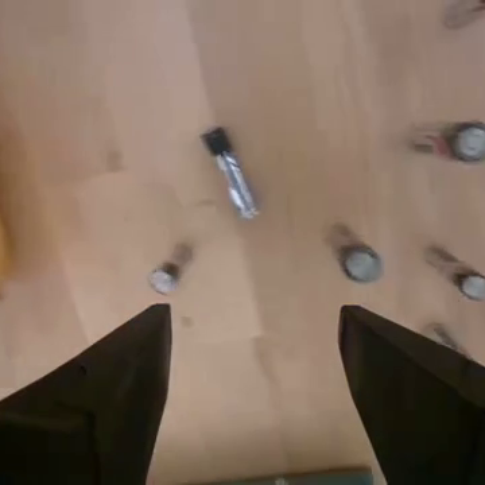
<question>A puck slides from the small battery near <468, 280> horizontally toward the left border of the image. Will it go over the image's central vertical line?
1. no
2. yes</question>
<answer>2</answer>
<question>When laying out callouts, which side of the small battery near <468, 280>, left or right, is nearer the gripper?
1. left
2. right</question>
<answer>1</answer>
